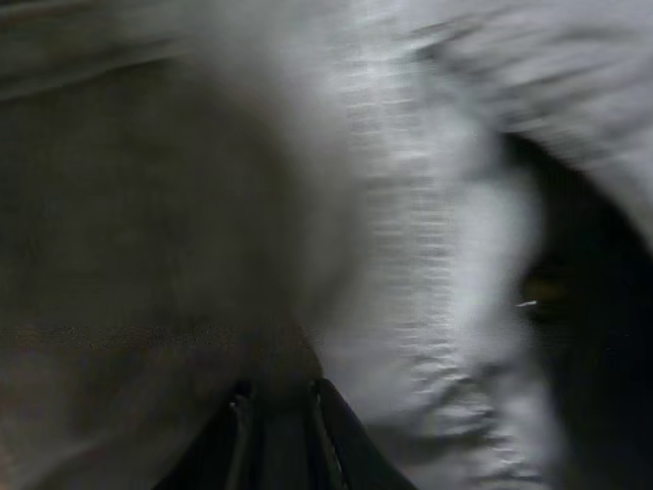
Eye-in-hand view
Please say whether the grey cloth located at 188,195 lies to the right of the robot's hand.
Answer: No
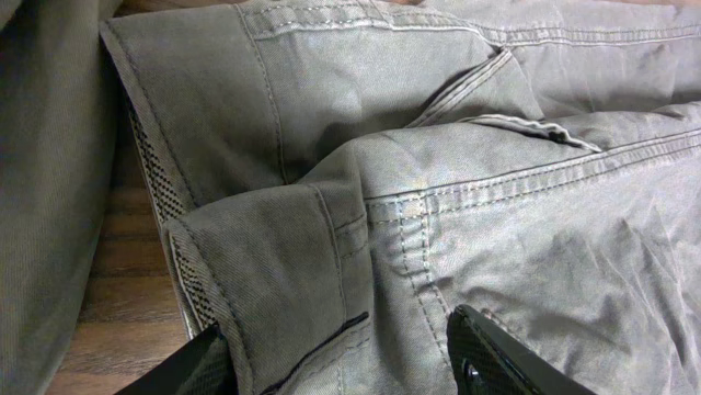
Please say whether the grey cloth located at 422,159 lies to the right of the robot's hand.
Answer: Yes
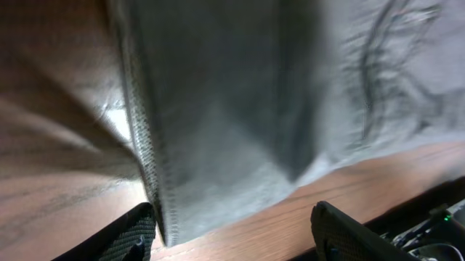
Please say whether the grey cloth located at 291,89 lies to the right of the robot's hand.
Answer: Yes
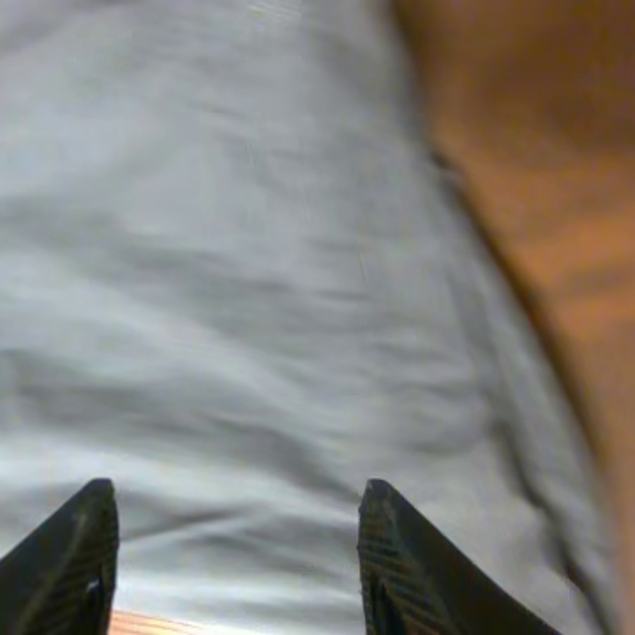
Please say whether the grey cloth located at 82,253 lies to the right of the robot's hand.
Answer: No
